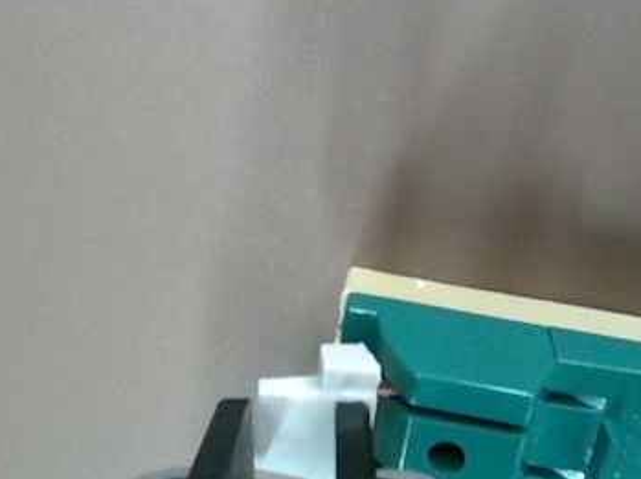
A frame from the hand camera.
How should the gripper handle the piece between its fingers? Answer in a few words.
Hold it firmly but gently.

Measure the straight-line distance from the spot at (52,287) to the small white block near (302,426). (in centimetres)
9.5 cm.

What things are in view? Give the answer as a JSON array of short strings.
["black gripper fingers", "white block", "green fixture with a cream edge", "plain grey-beige surface"]

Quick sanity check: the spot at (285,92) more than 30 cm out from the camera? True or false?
False.

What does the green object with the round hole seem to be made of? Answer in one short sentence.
It seems to be made of hard plastic or painted metal.

